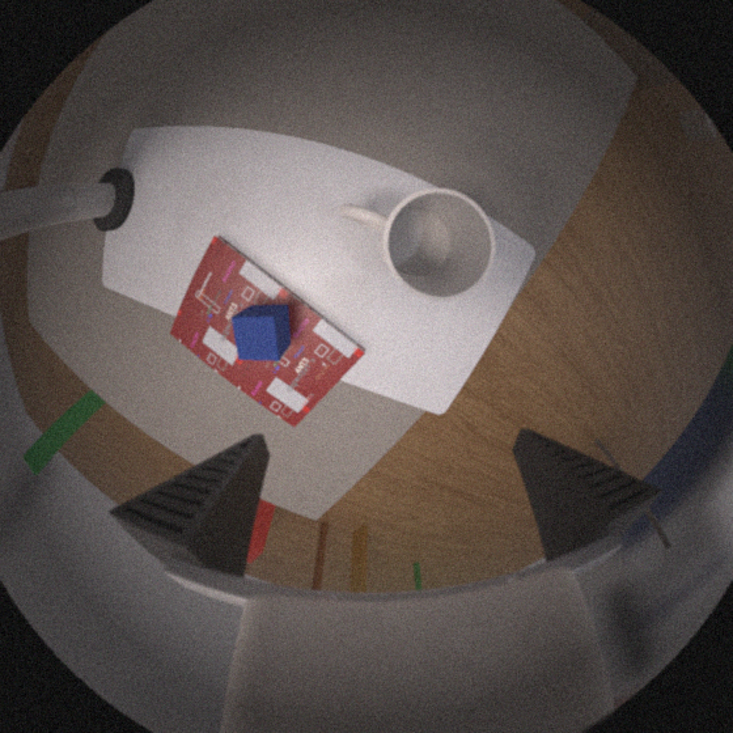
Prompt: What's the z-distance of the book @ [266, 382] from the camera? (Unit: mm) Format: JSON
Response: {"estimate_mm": 301}

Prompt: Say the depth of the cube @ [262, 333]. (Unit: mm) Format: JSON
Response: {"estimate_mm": 225}

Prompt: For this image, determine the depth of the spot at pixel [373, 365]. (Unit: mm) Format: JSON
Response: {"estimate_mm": 299}

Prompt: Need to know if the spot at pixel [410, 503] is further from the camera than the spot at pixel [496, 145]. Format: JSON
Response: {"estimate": true}

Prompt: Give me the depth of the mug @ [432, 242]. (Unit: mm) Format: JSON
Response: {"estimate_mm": 232}

